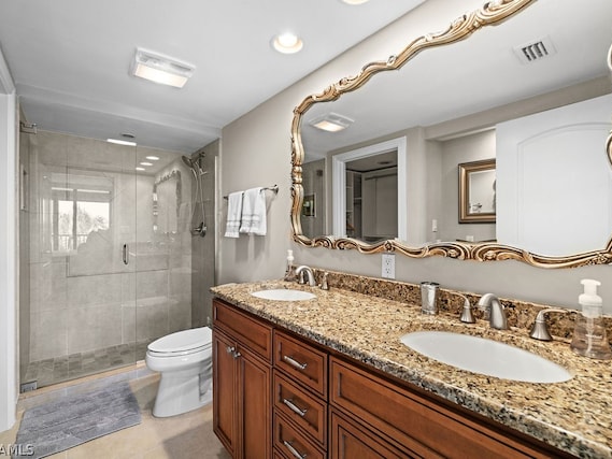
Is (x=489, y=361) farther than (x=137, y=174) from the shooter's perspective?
No

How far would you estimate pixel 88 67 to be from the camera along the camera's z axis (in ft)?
6.15

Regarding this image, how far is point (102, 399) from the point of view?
2.35m

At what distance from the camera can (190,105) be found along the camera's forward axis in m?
2.45

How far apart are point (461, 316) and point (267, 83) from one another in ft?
5.98

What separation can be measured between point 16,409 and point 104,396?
0.53m

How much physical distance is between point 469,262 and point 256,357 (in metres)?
0.98

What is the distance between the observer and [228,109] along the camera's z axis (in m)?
2.52

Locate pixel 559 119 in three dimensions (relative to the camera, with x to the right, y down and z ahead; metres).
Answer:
(0.84, -0.36, 1.04)

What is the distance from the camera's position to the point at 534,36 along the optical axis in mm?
1086

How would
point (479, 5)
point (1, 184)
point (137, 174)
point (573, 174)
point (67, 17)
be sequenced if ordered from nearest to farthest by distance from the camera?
1. point (573, 174)
2. point (479, 5)
3. point (67, 17)
4. point (1, 184)
5. point (137, 174)

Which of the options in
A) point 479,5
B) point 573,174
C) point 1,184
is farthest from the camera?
point 1,184

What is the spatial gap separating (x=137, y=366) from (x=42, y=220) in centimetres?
157

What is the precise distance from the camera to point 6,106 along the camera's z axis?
1.94 metres

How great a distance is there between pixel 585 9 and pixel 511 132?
393mm

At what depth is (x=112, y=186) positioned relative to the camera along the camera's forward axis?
10.1 feet

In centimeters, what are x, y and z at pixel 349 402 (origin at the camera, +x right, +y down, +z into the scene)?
(13, 52, 94)

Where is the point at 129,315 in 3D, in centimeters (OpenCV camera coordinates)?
(-181, 88, 315)

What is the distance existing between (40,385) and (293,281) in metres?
2.30

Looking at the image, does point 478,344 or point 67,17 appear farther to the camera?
point 67,17

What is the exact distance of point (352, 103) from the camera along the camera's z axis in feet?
5.62

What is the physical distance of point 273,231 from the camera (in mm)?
2315

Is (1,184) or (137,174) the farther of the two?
(137,174)
